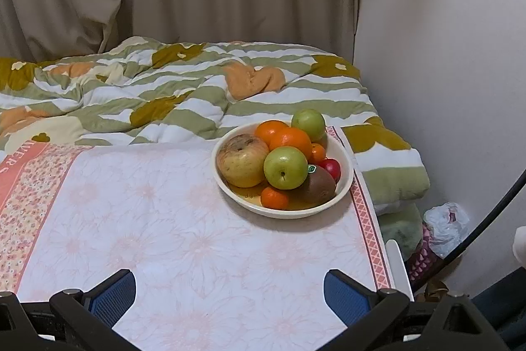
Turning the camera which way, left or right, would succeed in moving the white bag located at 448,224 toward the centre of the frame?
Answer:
right
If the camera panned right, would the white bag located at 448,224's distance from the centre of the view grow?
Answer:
no
